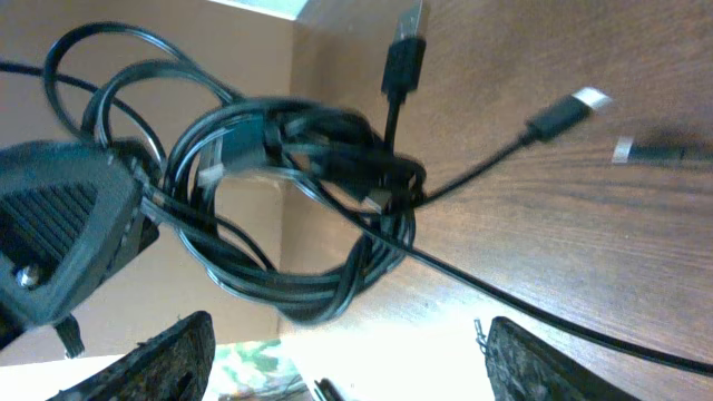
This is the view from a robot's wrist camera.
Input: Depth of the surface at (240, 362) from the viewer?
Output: Approximately 239.3 centimeters.
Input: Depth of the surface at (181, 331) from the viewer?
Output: Approximately 7.9 centimeters.
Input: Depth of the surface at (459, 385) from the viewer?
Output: Approximately 31.6 centimeters.
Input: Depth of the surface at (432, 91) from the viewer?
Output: Approximately 37.1 centimeters.
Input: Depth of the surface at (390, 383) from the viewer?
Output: Approximately 42.2 centimeters.
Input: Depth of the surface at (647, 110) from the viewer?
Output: Approximately 19.4 centimeters.
